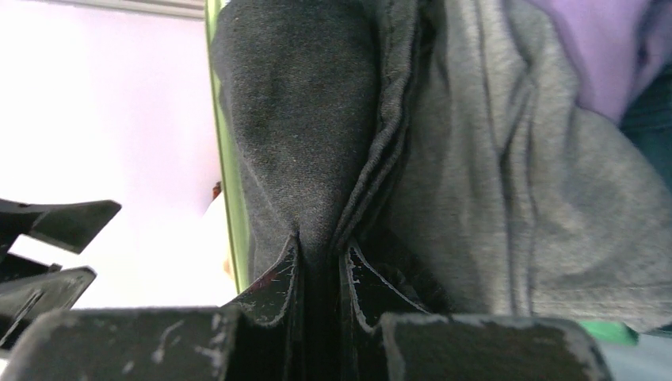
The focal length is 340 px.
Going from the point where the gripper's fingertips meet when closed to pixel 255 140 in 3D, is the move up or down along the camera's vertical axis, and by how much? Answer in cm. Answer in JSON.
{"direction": "up", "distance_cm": 4.0}

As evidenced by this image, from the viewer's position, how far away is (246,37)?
13.3cm

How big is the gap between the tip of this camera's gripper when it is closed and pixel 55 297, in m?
0.245

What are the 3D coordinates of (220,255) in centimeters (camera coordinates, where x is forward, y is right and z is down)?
(53.8, -18.2, 9.9)

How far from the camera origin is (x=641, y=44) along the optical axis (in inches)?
4.62

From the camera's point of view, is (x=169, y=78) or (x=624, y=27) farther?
(x=169, y=78)

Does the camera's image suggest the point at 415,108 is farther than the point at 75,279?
No

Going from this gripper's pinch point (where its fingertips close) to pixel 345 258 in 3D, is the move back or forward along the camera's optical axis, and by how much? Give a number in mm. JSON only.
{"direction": "back", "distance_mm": 36}

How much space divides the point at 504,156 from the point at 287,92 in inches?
3.40

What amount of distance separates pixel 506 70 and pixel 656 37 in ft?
0.158

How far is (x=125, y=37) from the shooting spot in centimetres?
65.6

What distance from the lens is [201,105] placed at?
72.6 centimetres

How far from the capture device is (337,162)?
0.410ft

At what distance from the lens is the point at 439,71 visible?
14.1cm

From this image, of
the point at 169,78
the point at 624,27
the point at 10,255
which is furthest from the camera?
the point at 169,78

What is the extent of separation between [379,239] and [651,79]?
4.49 inches

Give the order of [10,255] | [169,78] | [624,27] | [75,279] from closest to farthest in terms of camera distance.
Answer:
[624,27]
[75,279]
[10,255]
[169,78]

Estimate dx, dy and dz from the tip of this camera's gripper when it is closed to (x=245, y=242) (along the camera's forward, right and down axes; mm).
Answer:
(207, -91, 31)

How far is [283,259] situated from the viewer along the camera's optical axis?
107 mm

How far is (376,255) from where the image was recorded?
146 mm

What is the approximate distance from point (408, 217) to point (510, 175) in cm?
4.3

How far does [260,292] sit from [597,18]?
5.65 inches

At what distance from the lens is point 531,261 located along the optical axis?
0.425 feet

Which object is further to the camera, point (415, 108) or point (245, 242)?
point (245, 242)

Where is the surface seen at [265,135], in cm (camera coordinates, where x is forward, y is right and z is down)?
(13.1, -2.7, -2.2)

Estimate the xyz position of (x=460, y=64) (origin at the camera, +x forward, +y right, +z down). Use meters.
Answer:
(0.133, 0.049, -0.050)

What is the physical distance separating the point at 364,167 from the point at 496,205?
52 millimetres
